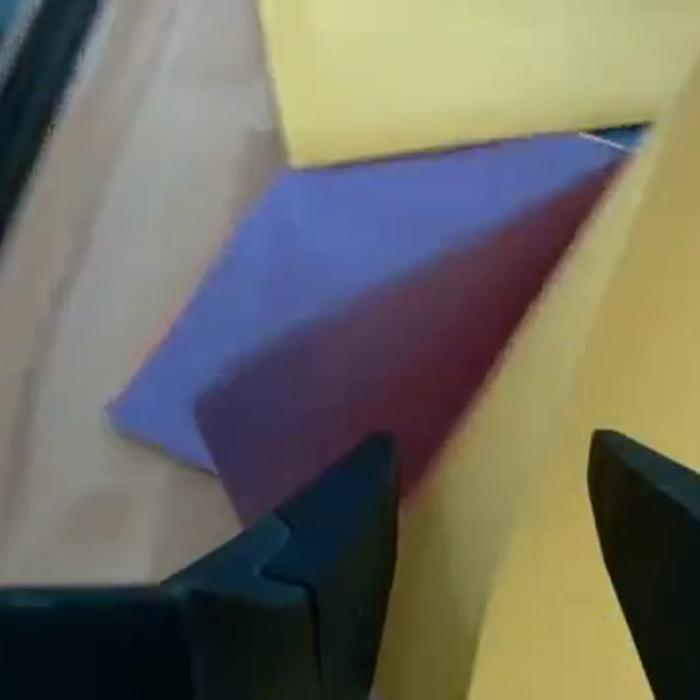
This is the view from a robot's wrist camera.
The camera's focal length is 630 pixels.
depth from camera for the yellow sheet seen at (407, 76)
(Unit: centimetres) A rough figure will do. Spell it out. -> thirty-five centimetres
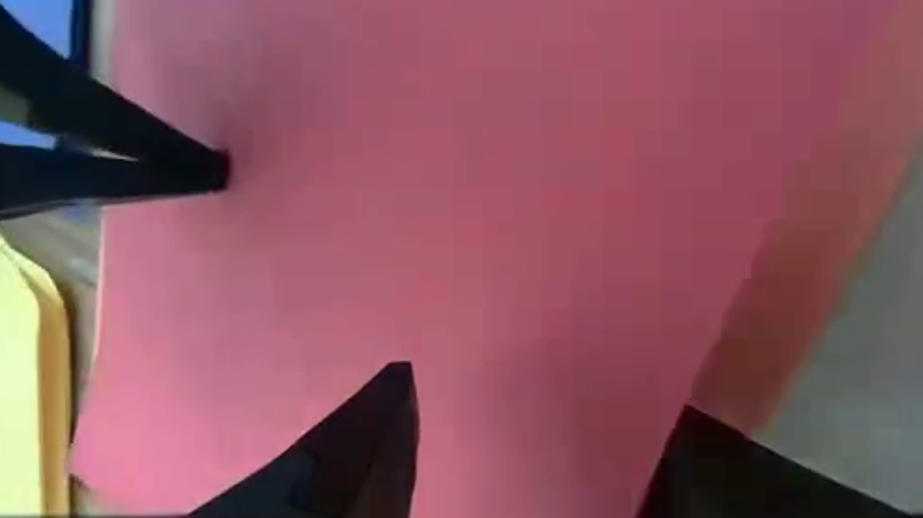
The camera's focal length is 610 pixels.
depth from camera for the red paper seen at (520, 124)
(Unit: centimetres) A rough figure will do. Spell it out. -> thirteen centimetres
